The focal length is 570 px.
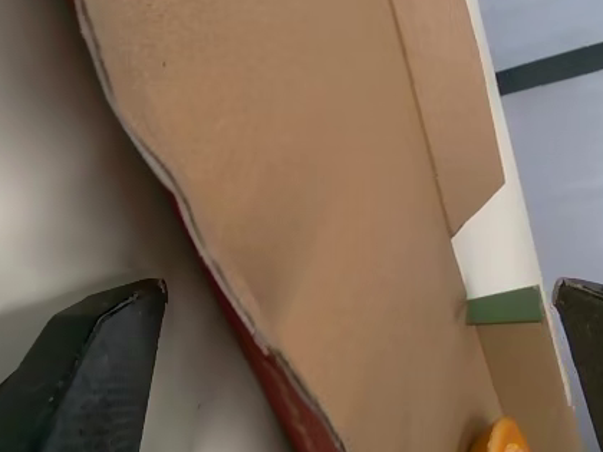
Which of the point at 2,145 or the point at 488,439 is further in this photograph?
the point at 488,439

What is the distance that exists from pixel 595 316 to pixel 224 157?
0.233 ft

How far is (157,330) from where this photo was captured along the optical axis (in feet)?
0.29

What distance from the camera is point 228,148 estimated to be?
4.40 inches

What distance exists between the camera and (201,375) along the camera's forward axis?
4.22 inches

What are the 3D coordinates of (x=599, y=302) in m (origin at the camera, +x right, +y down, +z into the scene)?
(0.047, 0.012, 0.087)

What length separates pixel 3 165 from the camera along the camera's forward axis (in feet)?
0.28

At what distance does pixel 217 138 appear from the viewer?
0.357 ft

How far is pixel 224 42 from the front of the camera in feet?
0.39

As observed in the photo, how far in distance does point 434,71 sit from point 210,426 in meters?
0.26

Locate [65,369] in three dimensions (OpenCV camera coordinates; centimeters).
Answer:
(-2.7, 1.6, 6.4)

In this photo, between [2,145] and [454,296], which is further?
[454,296]

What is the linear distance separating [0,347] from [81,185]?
0.03 meters

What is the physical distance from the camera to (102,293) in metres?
0.08

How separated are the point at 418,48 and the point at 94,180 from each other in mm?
249

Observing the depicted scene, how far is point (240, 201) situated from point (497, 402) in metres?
0.29

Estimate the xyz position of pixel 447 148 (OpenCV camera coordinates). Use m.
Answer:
(0.083, -0.044, 0.321)

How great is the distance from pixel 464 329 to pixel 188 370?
0.23 metres

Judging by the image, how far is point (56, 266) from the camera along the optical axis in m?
0.09

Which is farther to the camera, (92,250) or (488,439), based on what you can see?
(488,439)

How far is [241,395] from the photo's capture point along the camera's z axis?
116 millimetres
